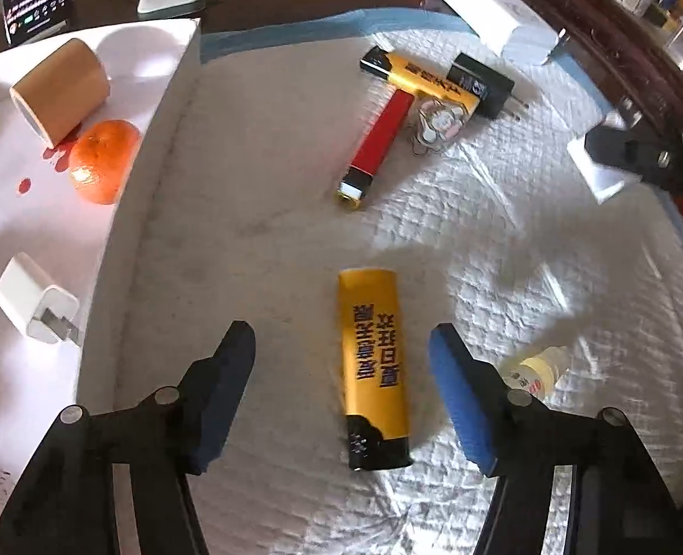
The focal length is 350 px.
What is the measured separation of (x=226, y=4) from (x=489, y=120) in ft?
0.76

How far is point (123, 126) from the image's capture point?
0.12 metres

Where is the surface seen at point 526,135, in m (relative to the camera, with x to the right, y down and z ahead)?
(0.128, -0.095, 0.200)

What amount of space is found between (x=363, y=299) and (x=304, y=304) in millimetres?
25

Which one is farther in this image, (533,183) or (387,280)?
(533,183)

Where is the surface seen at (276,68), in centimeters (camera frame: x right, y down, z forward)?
(-4.1, -12.9, 18.5)

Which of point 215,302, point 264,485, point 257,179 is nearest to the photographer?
point 264,485

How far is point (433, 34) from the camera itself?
0.737 feet

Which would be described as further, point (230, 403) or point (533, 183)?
point (533, 183)

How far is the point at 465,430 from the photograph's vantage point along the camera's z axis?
0.259 ft

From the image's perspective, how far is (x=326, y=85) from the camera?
0.18 meters

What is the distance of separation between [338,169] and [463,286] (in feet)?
0.27

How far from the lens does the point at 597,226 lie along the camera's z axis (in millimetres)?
184

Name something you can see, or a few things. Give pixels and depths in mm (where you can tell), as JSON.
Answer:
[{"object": "black plug", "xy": [483, 85], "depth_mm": 180}, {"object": "bamboo cup", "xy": [61, 90]}, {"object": "small yellow bottle", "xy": [537, 369], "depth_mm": 125}, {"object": "cartoon charm", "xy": [438, 124], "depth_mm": 170}, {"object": "white tray", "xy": [160, 116], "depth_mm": 122}, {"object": "black cap", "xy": [378, 448], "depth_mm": 115}]

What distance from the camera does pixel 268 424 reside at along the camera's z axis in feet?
0.40

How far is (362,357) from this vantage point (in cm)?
12.4

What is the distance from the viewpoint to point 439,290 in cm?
15.0

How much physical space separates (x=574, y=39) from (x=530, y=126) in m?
0.59
